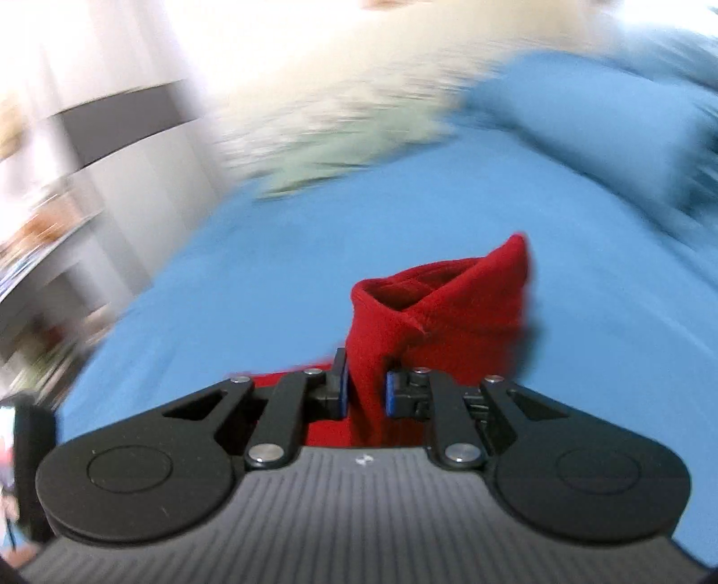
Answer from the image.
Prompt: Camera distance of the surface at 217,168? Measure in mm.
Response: 1501mm.

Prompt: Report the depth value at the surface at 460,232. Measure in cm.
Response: 48.8cm.

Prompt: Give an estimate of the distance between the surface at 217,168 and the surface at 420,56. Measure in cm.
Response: 109.6cm.

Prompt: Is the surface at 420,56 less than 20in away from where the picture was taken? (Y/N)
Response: N.

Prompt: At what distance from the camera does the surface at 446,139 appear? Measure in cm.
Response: 94.3cm.

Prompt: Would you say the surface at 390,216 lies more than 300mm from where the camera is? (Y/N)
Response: Y.

